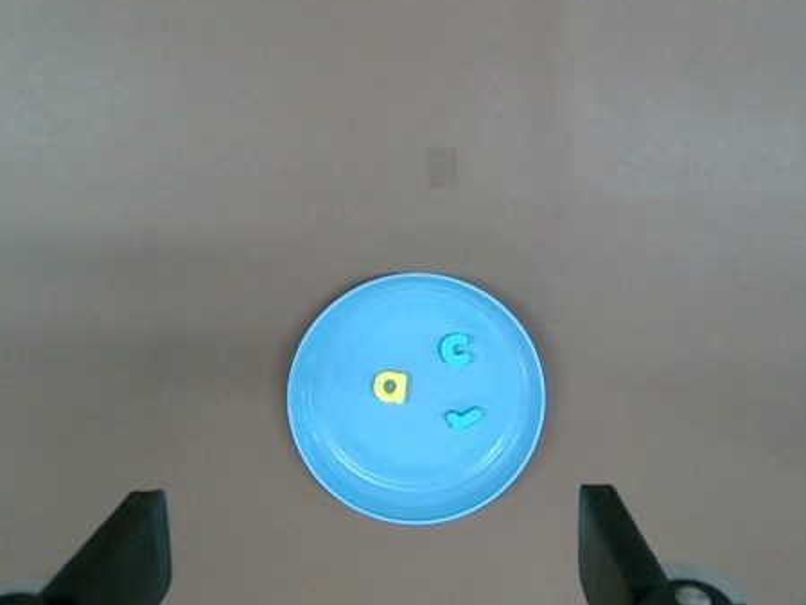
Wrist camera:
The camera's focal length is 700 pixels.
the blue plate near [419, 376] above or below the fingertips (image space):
Above.
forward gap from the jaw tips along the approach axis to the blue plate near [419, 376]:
15.1 inches.
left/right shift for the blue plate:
0.3 inches to the right.
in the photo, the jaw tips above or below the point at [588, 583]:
Above.
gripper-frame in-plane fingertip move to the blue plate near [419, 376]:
0.3 inches to the right, 3.1 inches down.
